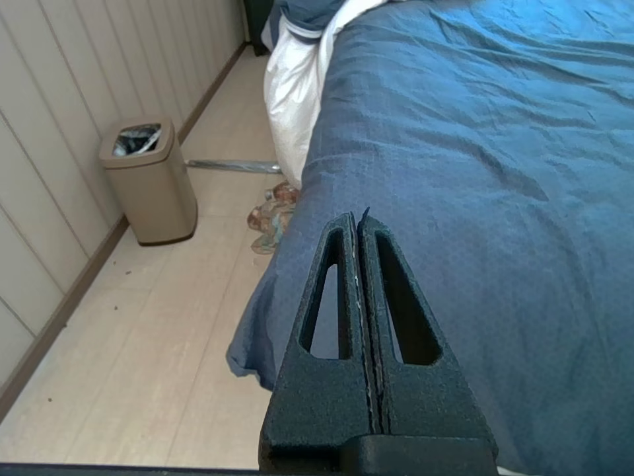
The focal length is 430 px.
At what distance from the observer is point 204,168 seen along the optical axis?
4.752 feet

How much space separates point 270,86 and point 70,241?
2.050 feet

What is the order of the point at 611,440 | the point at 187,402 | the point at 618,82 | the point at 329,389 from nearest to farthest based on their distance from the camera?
the point at 329,389 < the point at 611,440 < the point at 618,82 < the point at 187,402

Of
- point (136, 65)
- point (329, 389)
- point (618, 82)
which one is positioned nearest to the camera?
point (329, 389)

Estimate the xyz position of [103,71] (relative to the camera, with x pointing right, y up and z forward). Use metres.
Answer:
(-0.571, 0.445, 1.141)

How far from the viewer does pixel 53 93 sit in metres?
0.984

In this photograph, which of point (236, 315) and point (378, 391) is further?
point (236, 315)

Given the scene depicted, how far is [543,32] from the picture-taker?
27.26 inches

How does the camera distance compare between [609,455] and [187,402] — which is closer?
[609,455]

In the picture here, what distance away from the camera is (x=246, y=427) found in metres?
0.838

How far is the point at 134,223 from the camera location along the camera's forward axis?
1.147 meters

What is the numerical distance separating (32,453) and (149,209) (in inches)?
23.46

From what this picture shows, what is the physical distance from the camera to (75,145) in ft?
3.480

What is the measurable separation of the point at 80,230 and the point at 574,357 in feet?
3.650

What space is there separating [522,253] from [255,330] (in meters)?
0.257

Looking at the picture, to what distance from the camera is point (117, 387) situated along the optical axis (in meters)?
0.912

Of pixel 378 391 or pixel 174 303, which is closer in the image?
pixel 378 391

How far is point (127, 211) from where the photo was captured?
111.8cm

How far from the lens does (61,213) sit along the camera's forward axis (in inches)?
40.46

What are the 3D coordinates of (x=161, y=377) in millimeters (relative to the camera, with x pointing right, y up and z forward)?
(-338, -302, 923)

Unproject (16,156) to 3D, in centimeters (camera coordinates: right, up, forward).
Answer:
(-63.5, 17.2, 90.0)

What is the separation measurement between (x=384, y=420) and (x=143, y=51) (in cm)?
148.8

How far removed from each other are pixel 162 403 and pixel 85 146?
674 mm
